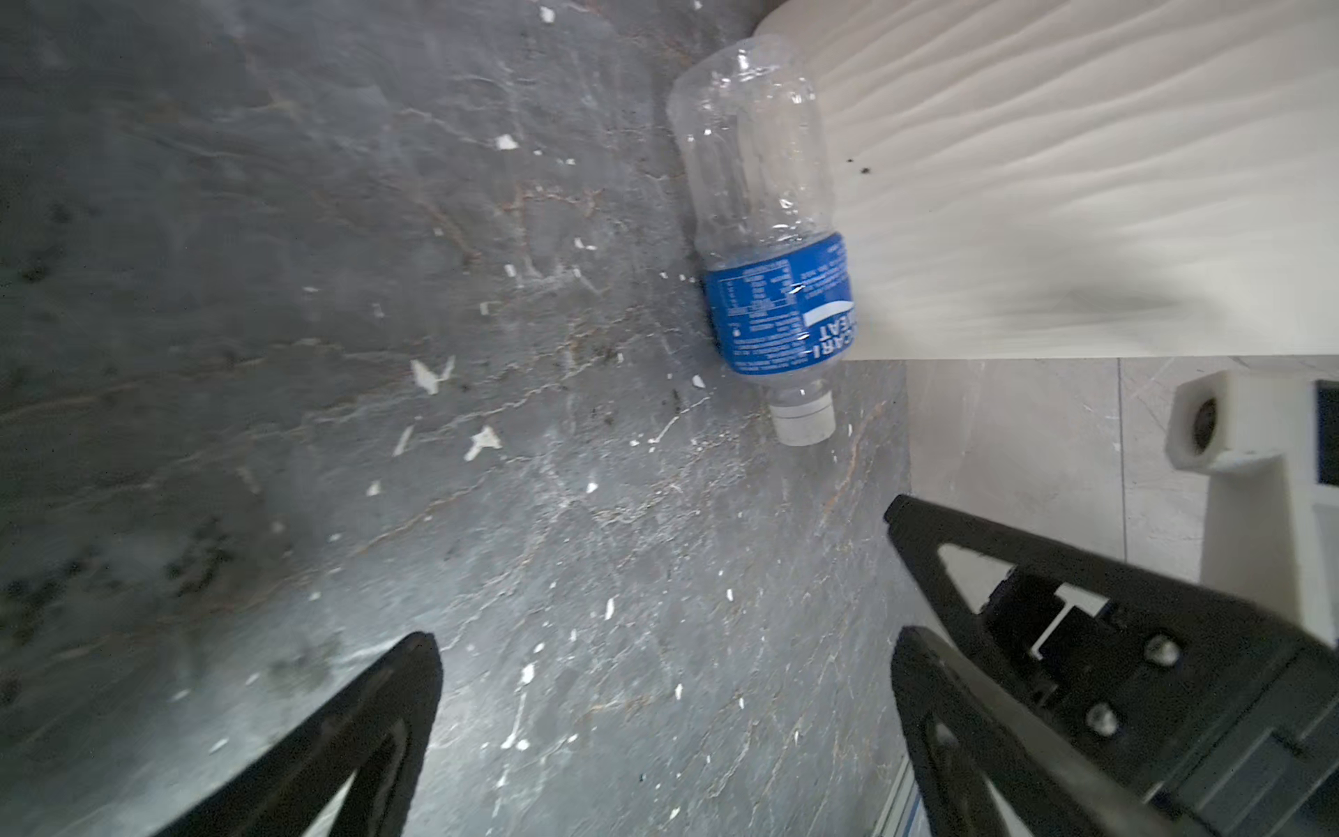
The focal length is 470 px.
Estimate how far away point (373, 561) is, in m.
0.120
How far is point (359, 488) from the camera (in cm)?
11.8
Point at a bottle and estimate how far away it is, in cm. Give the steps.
Location: (761, 217)
Endpoints: (698, 257), (836, 229)
Size in the image = sqrt((836 - 698)^2 + (257 - 229)^2) = 141 px
Real size ≈ 5.9 cm
Depth = focal length * real size / size in the image = 470 * 5.9 / 141 = 19.7 cm
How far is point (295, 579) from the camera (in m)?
0.108
